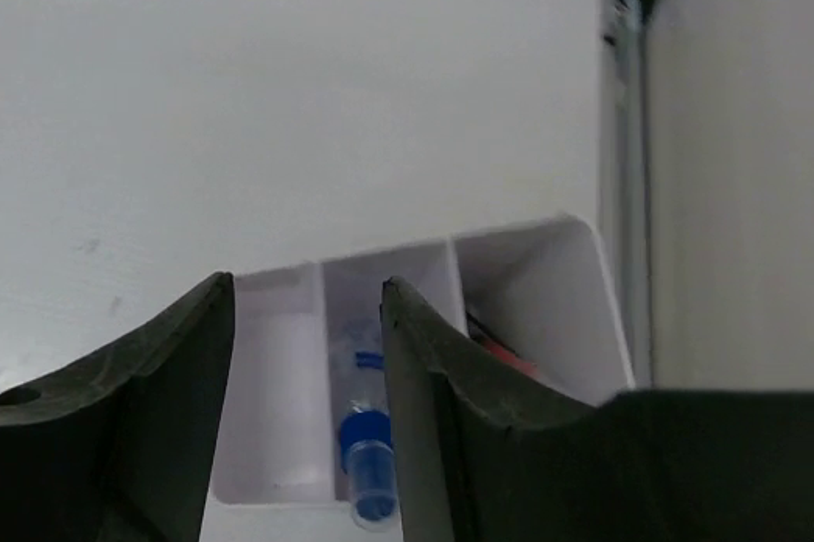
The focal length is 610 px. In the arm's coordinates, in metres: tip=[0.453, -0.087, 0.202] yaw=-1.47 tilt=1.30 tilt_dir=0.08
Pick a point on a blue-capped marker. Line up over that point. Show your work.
Blue-capped marker: pixel (363, 441)
Going straight down, the gripper lands at: (299, 390)
Error right in the picture ≈ 0.023 m
Error up in the picture ≈ -0.029 m
Picture right, in the arm's axes = (cos(yaw), sin(yaw)) = (cos(-1.47), sin(-1.47)) = (0.101, -0.995)
Picture up, in the arm's axes = (-sin(yaw), cos(yaw)) = (0.995, 0.101)
Move = error right × picture right + error up × picture up = 0.023 × (0.101, -0.995) + (-0.029) × (0.995, 0.101) = (-0.027, -0.026) m
Goal = tip + move = (0.453, -0.087) + (-0.027, -0.026) = (0.426, -0.113) m
Distance to move = √((-0.027)² + (-0.026)²) = 0.037 m
Lined up to begin with (within 0.02 m)? 0.037 ≥ 0.02, so no
